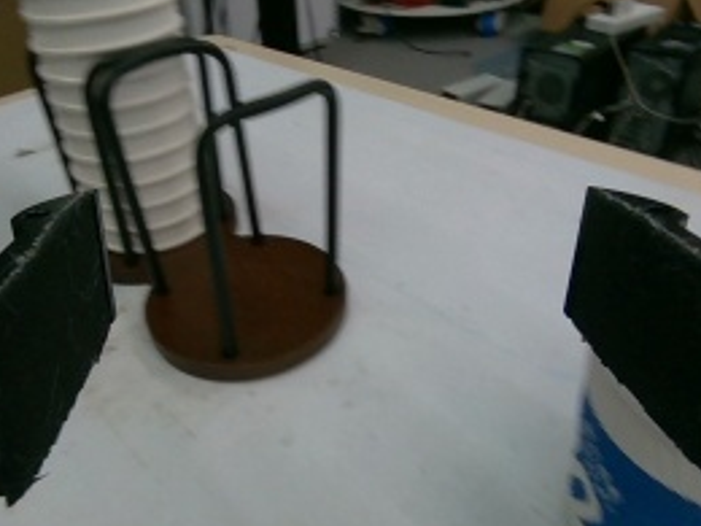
Depth comparison between the spot at pixel (157, 128) and the blue-and-white paper cup near (664, 508): which is farther? Return JSON.
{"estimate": "spot at pixel (157, 128)"}
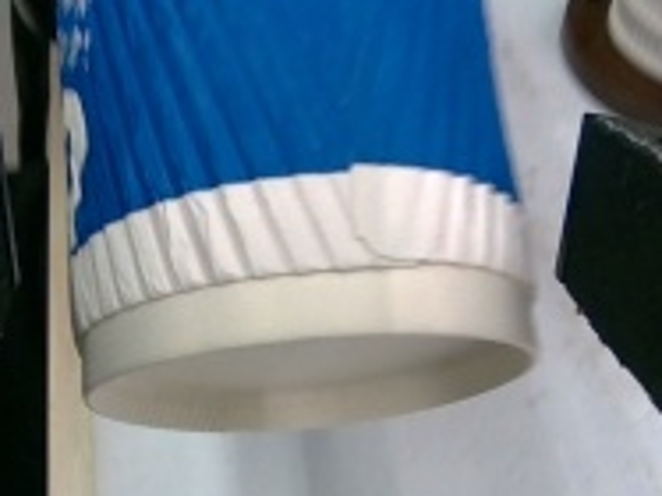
Depth comparison between the spot at pixel (656, 448) and the cup near (281, 83): which is farther? Return JSON.
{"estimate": "spot at pixel (656, 448)"}
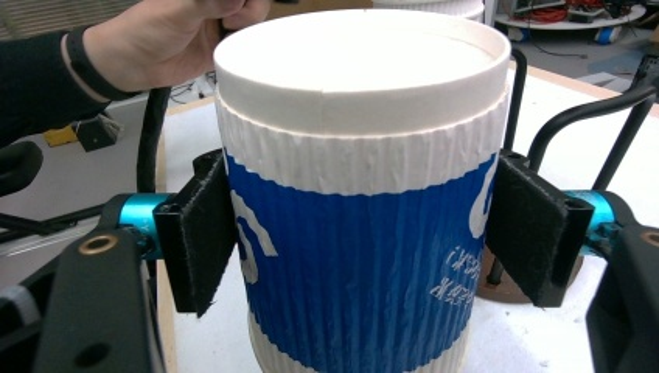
Depth comparison between the spot at pixel (160, 70) and the single blue-and-white ribbed paper cup near (361, 193): which is farther? Return JSON.
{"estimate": "spot at pixel (160, 70)"}
